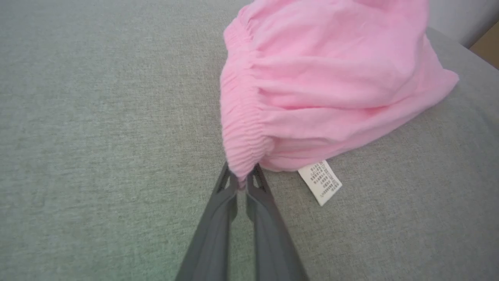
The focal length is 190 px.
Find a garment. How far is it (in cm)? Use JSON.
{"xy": [333, 72], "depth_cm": 10.9}
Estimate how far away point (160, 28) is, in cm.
20.1
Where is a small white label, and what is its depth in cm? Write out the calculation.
Position in the image: (317, 175)
Edges: (311, 164), (332, 196)
Size in the image = √((332 − 311)² + (196 − 164)²) = 38 px
Actual size ≈ 2.4 cm
Depth = focal length × actual size / size in the image = 190 × 2.4 / 38 = 12.0 cm
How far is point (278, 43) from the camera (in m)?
0.117
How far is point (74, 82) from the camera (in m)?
0.141
